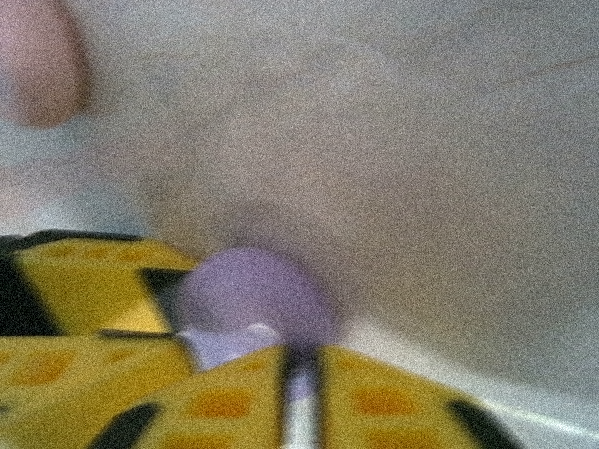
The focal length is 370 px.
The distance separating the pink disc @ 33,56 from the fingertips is 114 mm.
